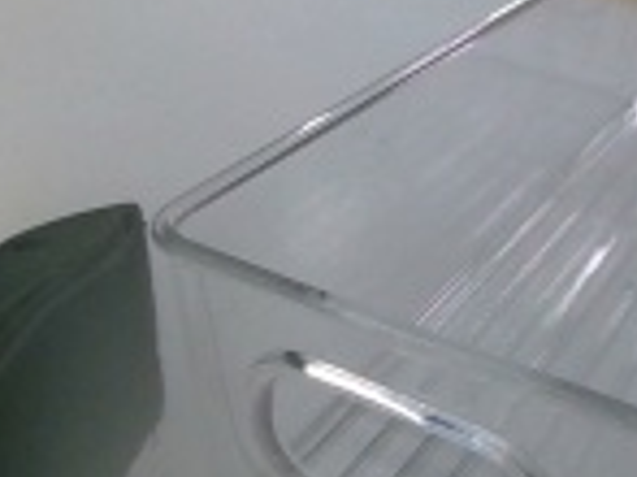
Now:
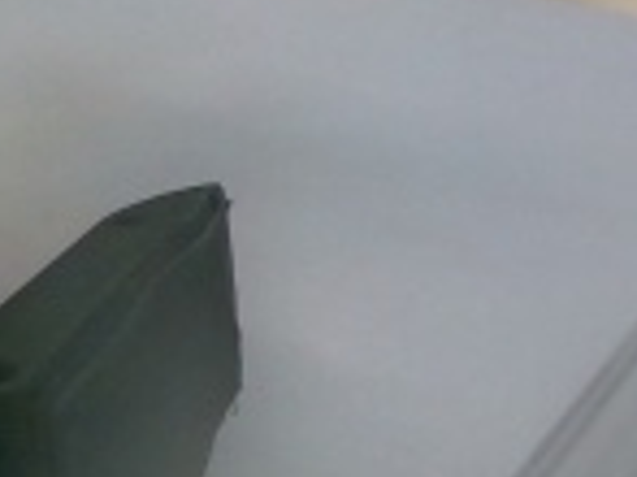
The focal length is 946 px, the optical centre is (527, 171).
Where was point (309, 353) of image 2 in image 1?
[79, 203]
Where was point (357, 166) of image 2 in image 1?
[159, 62]
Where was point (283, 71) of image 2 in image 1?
out of view
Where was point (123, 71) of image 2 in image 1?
out of view
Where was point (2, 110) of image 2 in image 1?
out of view
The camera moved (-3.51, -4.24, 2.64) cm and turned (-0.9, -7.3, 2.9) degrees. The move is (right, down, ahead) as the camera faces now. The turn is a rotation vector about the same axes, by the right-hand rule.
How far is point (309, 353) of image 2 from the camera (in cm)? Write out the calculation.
Same point in image 1: (79, 203)
Lens distortion: small
Without the rotation = (79, 203) rotated by (0.9, 7.3, -2.9) degrees = (221, 205)
Disparity in y = 205 − 353 = -148 px
Pixels from centre = 205 − 171 = 34 px
Depth = (focal length × move down − pixels from centre × move ahead) ÷ disparity = (946 × (-4.24) − 34 × 2.64) ÷ (-148) = (-4011.04 − 89.76) ÷ (-148) = -4100.8 ÷ (-148) = 27.7 cm
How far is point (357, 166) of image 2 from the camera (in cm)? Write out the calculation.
Same point in image 1: (159, 62)
Lens distortion: small
Without the rotation = (159, 62) rotated by (0.9, 7.3, -2.9) degrees = (286, 67)
Disparity in y = 67 − 166 = -99 px
Pixels from centre = 67 − 171 = -104 px
Depth = (focal length × move down − pixels from centre × move ahead) ÷ disparity = (946 × (-4.24) − (-104) × 2.64) ÷ (-99) = (-4011.04 − (-274.56)) ÷ (-99) = -3736.48 ÷ (-99) = 37.7 cm
